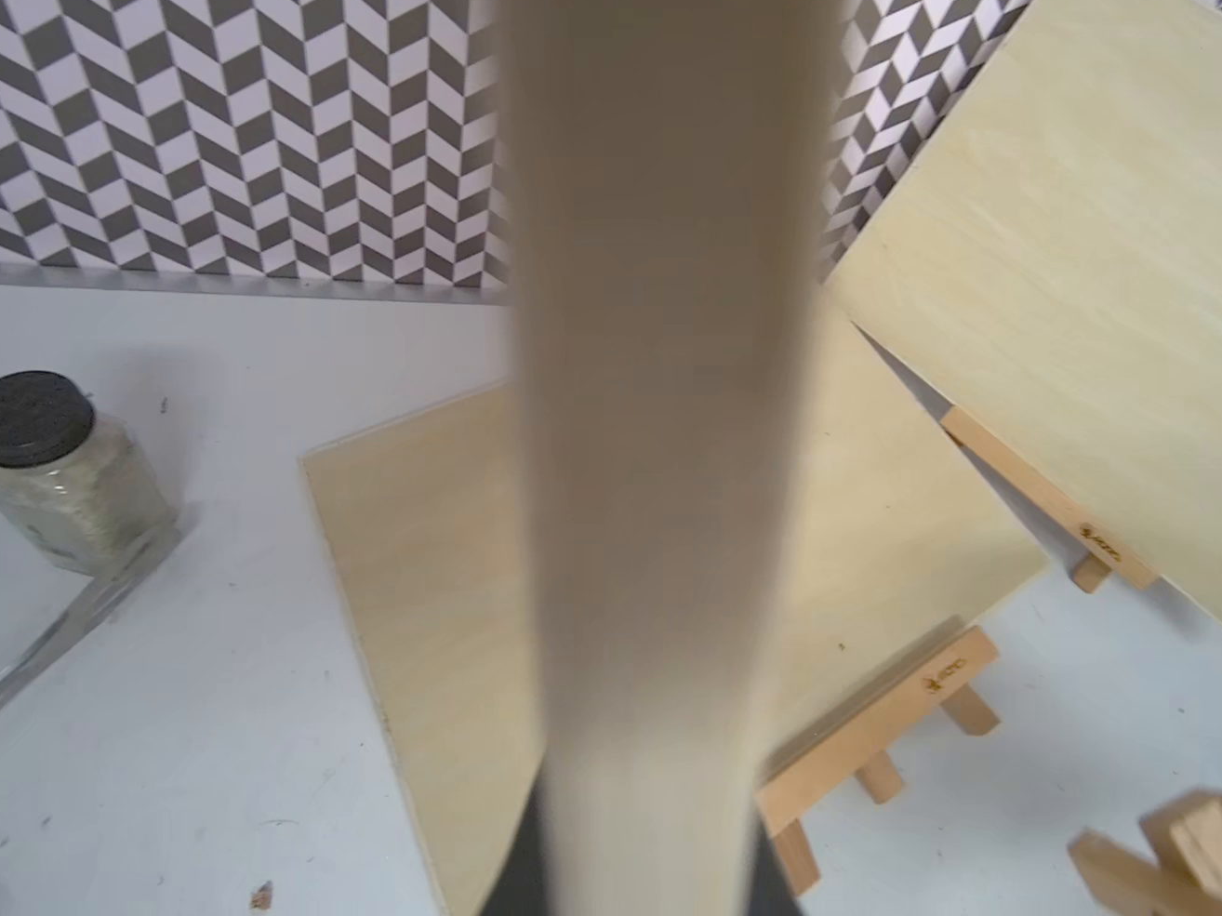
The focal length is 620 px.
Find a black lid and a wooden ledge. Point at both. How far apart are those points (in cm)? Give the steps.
Black lid: pixel (30, 417), depth ≈ 30.0 cm
Wooden ledge: pixel (881, 709), depth ≈ 35.3 cm
Difference across the image ≈ 46.3 cm
Depth difference = 35.3 - 30.0 = 5.3 cm
Total distance = sqrt(difference across the image^2 + depth difference^2) = sqrt(46.3^2 + 5.3^2) = 46.6 cm
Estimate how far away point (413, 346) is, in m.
0.556
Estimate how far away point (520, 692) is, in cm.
38.7
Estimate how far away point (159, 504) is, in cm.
37.3
